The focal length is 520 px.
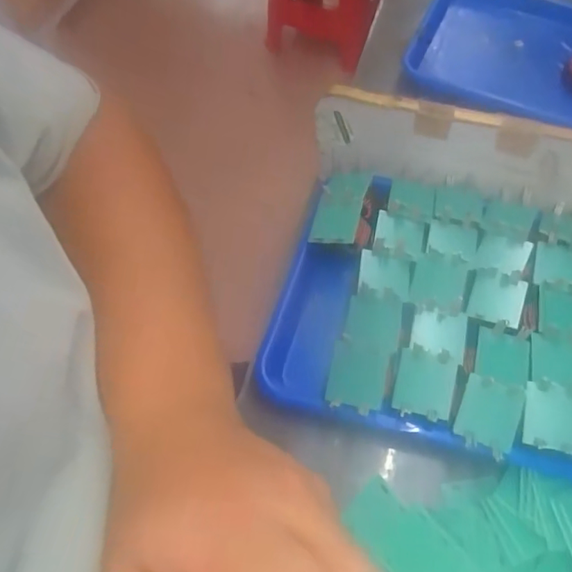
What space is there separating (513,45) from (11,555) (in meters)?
0.746

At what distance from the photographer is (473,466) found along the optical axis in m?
0.412

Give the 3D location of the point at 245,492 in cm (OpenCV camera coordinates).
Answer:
(-1.2, 7.3, 19.8)

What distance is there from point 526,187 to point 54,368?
41.8 cm

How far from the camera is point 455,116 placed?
44.0 centimetres

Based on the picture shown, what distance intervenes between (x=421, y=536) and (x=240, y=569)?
0.851ft

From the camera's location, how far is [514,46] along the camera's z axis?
661 mm

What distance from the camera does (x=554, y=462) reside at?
0.384 meters

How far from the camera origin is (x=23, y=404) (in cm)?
23.0

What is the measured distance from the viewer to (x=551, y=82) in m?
0.628

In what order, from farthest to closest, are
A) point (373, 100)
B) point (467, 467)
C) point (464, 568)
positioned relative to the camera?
point (373, 100), point (467, 467), point (464, 568)

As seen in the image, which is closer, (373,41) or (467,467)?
(467,467)

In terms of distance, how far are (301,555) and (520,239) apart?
14.60 inches

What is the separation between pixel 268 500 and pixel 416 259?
0.994ft

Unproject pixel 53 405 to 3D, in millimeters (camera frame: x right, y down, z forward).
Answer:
(-96, 49, 244)

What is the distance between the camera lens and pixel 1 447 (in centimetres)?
22.4

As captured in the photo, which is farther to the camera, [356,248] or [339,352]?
[356,248]

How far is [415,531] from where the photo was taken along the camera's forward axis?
0.393 m

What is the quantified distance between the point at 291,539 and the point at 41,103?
252 millimetres

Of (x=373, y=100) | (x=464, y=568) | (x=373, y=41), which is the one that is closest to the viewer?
(x=464, y=568)

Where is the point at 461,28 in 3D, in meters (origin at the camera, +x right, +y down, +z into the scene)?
(0.259, -0.379, 0.700)

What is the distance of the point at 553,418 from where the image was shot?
382 mm

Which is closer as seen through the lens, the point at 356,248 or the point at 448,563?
the point at 448,563
